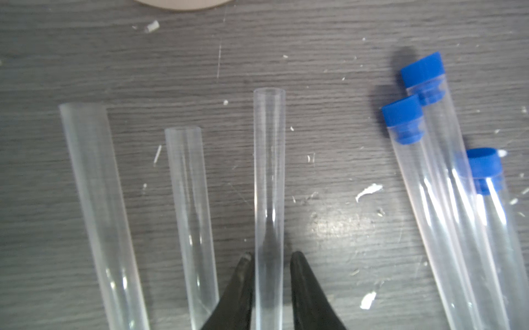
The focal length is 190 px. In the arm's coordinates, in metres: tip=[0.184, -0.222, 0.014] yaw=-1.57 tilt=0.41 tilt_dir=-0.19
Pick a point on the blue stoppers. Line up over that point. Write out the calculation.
Blue stoppers: pixel (403, 114)
Where the gripper would land: (266, 260)
Offset right in the image ~ 0.065 m
Offset up in the image ~ 0.072 m
Image right, in the arm's axes = (cos(yaw), sin(yaw)) = (cos(-1.57), sin(-1.57)) = (0.001, -1.000)
Image up, in the arm's axes = (-sin(yaw), cos(yaw)) = (1.000, 0.001)
Move = offset right * image right + offset up * image up = 0.065 * (0.001, -1.000) + 0.072 * (1.000, 0.001) = (0.072, -0.065) m
New position = tip + move = (0.184, -0.222) + (0.072, -0.065) = (0.256, -0.287) m
Length of the move = sqrt(0.072**2 + (-0.065)**2) = 0.097 m
Lined up before moving (within 0.02 m)? 0.097 >= 0.02, so no
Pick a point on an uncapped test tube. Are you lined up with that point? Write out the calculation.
Uncapped test tube: pixel (269, 171)
Where the gripper would land: (266, 260)
Offset right in the image ~ 0.002 m
Offset up in the image ~ 0.045 m
Image right, in the arm's axes = (cos(yaw), sin(yaw)) = (cos(-1.57), sin(-1.57)) = (0.001, -1.000)
Image up, in the arm's axes = (-sin(yaw), cos(yaw)) = (1.000, 0.001)
Move = offset right * image right + offset up * image up = 0.002 * (0.001, -1.000) + 0.045 * (1.000, 0.001) = (0.045, -0.002) m
New position = tip + move = (0.184, -0.222) + (0.045, -0.002) = (0.229, -0.224) m
Length of the move = sqrt(0.045**2 + (-0.002)**2) = 0.045 m
Lined up (within 0.02 m)? 0.045 >= 0.02, so no
